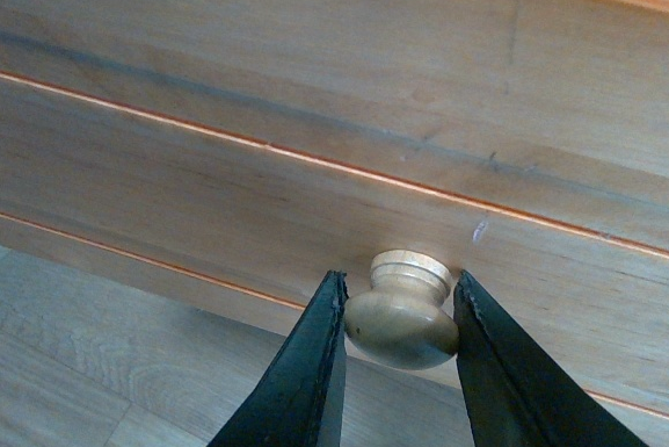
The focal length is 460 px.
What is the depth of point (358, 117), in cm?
7.0
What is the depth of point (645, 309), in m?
0.09
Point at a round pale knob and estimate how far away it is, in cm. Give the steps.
Position in the image: (395, 321)
Edge pixels: (401, 250), (401, 367)
Size in the image = 367 - 250 = 117 px
Actual size: about 2.2 cm
Distance = focal length * actual size / size in the image = 460 * 2.2 / 117 = 8.6 cm
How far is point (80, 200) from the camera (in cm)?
11.6
